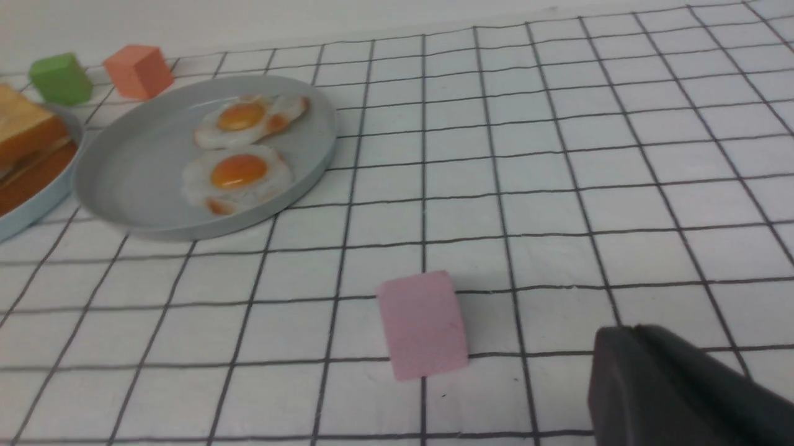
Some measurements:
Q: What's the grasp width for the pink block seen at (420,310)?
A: Approximately 1.3 in.
